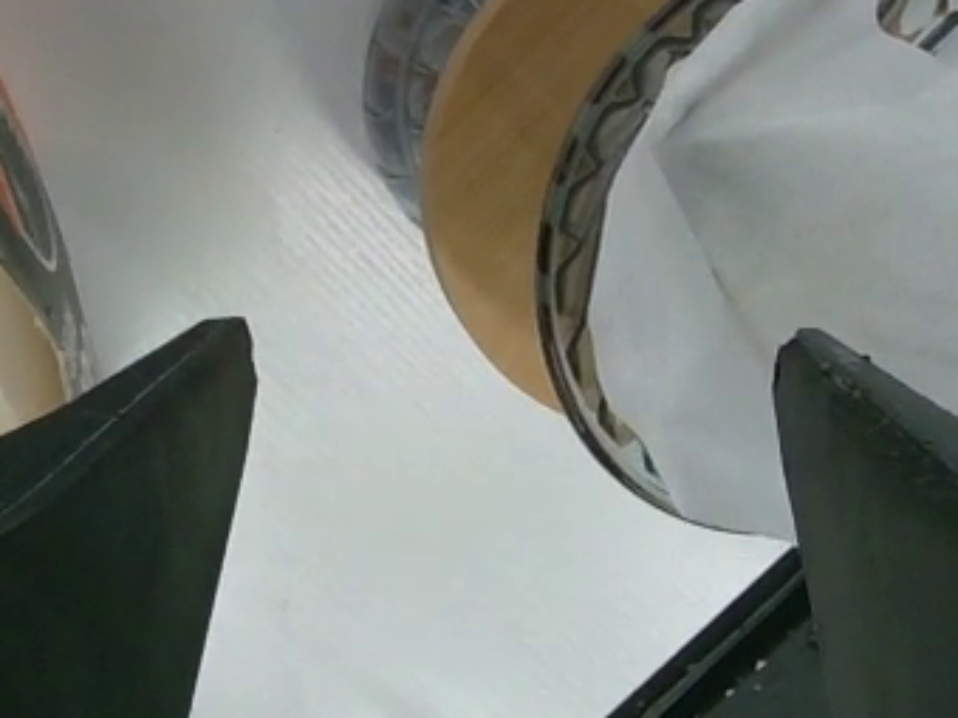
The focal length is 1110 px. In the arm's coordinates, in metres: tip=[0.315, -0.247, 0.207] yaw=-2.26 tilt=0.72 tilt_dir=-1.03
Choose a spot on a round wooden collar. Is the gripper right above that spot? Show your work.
Round wooden collar: pixel (527, 60)
Going straight down, the gripper lands at: (337, 159)
Error right in the picture: about 0.025 m
Error up in the picture: about 0.035 m
Picture right, in the arm's axes = (cos(yaw), sin(yaw)) = (cos(-2.26), sin(-2.26)) = (-0.636, -0.772)
Picture up, in the arm's axes = (-sin(yaw), cos(yaw)) = (0.772, -0.636)
Move = error right * picture right + error up * picture up = 0.025 * (-0.636, -0.772) + 0.035 * (0.772, -0.636) = (0.011, -0.042) m
Target = tip + move = (0.315, -0.247) + (0.011, -0.042) = (0.326, -0.289) m
Distance to move = sqrt(0.011^2 + (-0.042)^2) = 0.043 m
Lined up (within 0.02 m)? 0.043 >= 0.02, so no
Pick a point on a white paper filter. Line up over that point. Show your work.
White paper filter: pixel (948, 286)
Going straight down, the gripper lands at: (337, 159)
Error right in the picture: about 0.092 m
Error up in the picture: about -0.005 m
Picture right, in the arm's axes = (cos(yaw), sin(yaw)) = (cos(-2.26), sin(-2.26)) = (-0.636, -0.772)
Picture up, in the arm's axes = (-sin(yaw), cos(yaw)) = (0.772, -0.636)
Move = error right * picture right + error up * picture up = 0.092 * (-0.636, -0.772) + (-0.005) * (0.772, -0.636) = (-0.062, -0.068) m
Target = tip + move = (0.315, -0.247) + (-0.062, -0.068) = (0.253, -0.315) m
Distance to move = sqrt((-0.062)^2 + (-0.068)^2) = 0.092 m
Already lined up (within 0.02 m)? 0.092 >= 0.02, so no
